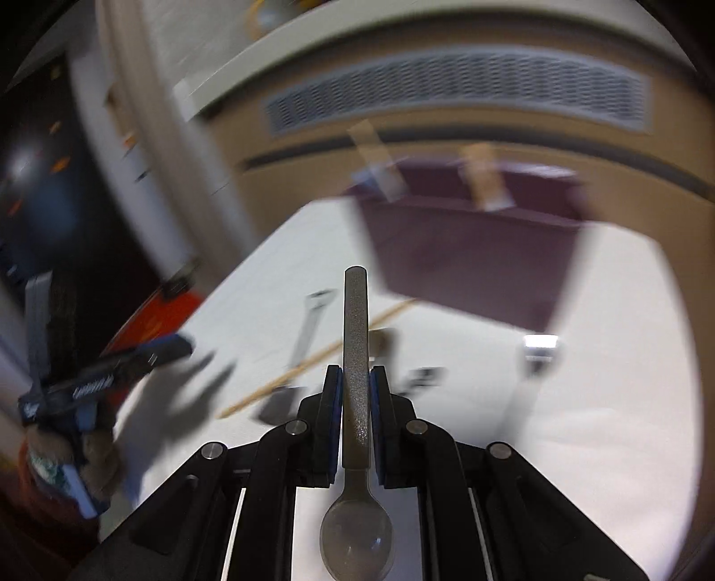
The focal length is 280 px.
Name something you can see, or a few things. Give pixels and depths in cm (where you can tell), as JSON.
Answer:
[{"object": "spoon", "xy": [356, 447], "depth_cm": 10.3}, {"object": "white table", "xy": [603, 402]}, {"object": "purple box", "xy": [468, 255], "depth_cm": 18.1}]

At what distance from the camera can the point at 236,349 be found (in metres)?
0.269

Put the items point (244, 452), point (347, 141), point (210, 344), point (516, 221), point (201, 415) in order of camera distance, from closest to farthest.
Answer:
1. point (244, 452)
2. point (516, 221)
3. point (201, 415)
4. point (210, 344)
5. point (347, 141)

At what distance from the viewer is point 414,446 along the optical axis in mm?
72

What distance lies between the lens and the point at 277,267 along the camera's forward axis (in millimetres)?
362

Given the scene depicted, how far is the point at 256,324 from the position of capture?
0.289 m

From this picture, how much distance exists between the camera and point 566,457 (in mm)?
117

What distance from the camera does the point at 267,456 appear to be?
0.064m

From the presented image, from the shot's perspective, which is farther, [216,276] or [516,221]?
[216,276]

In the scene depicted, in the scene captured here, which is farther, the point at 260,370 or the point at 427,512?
the point at 260,370

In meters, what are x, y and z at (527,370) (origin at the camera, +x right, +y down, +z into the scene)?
(0.127, 0.050, 0.171)

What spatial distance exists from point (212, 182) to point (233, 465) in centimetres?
65.1

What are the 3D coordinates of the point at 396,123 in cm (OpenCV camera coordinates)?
(5.6, -25.1, 32.3)

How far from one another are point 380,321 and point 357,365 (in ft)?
0.412

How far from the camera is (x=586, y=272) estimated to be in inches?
8.30

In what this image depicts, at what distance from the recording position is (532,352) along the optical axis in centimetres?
18.0

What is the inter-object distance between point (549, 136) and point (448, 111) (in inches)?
5.31

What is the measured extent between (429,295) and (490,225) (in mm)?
96
